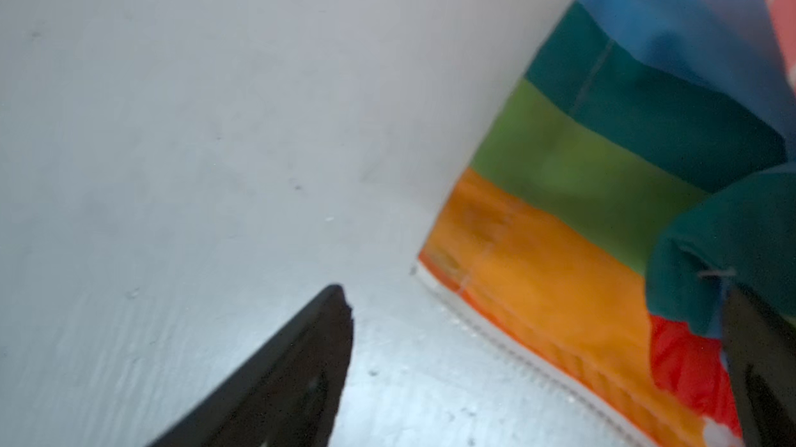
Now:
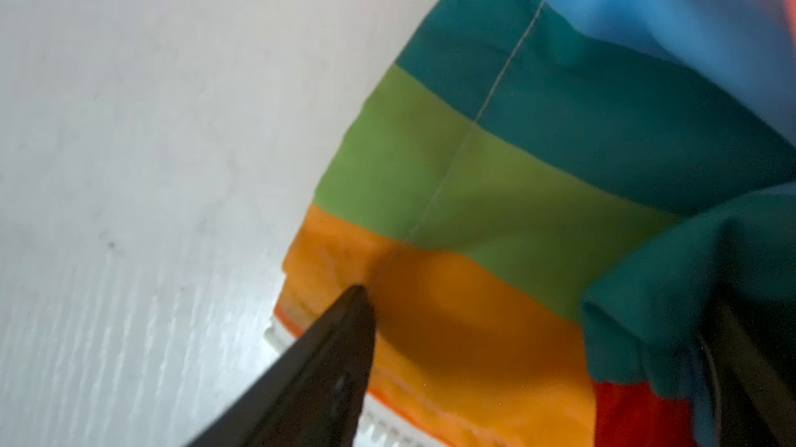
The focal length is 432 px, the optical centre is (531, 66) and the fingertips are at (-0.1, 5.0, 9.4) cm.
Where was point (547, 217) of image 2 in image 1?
[615, 186]
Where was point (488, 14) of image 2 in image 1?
[578, 46]
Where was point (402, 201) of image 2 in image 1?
[522, 168]
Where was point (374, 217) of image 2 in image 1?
[504, 179]
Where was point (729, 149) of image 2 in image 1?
[740, 142]
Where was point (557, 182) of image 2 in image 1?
[624, 158]
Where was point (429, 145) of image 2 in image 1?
[542, 130]
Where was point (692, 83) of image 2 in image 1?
[712, 99]
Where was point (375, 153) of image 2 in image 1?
[509, 132]
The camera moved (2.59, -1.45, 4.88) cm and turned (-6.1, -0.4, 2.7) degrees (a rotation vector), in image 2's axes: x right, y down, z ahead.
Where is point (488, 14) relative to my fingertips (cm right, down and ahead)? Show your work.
Match in image 1: (578, 46)
Lens distortion: small
With the camera's turn undone = (578, 46) rotated by (6.1, 0.4, -2.7) degrees = (579, -3)
Shift in x = 579 - 488 = 91 px
Pixels from centre = 579 - 531 = 48 px
Depth = (focal length * move right - pixels from centre * move ahead) / shift = (432 * 2.59 - 48 * 4.88) / 91 = (1118.88 - 234.24) / 91 = 884.64 / 91 = 9.7 cm
Right of the camera = (x - centre x) * depth / focal length = (488 - 531) * 9.7 / 432 = -1.0 cm
Down from the camera = (y - centre y) * depth / focal length = (14 - 66) * 9.7 / 432 = -1.2 cm
From the fingertips = (right, down, depth) - fingertips = (-1.0, -1.2, 9.7) - (-0.1, 5.0, 9.4) = (-0.9, -6.2, 0.3) cm
Would closing now pinch that exact spot? no
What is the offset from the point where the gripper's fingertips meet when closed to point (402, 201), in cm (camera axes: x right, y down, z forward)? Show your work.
Match in image 1: (522, 168)
Lens distortion: small
With the camera's turn undone = (522, 168) rotated by (6.1, 0.4, -2.7) degrees = (529, 121)
Shift in x = 529 - 402 = 127 px
Pixels from centre = 529 - 531 = -2 px
Depth = (focal length * move right - pixels from centre * move ahead) / shift = (432 * 2.59 - (-2) * 4.88) / 127 = (1118.88 - (-9.76)) / 127 = 1128.64 / 127 = 8.9 cm
Right of the camera: about -2.7 cm
Down from the camera: about 2.6 cm
From the fingertips = (right, down, depth) - fingertips = (-2.7, 2.6, 8.9) - (-0.1, 5.0, 9.4) = (-2.6, -2.4, -0.5) cm
Would closing now pinch that exact spot? no
